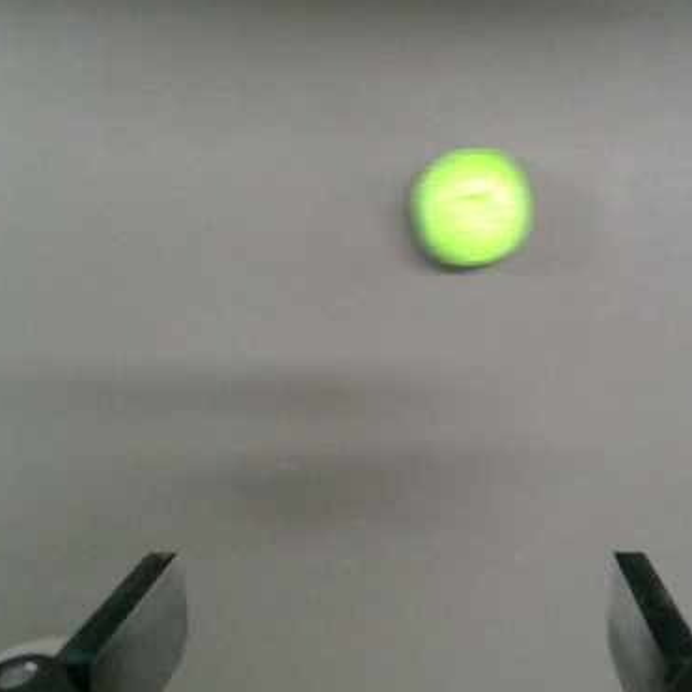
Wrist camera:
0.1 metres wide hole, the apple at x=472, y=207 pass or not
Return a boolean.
True
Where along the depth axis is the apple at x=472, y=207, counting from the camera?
Approximately 0.415 metres.
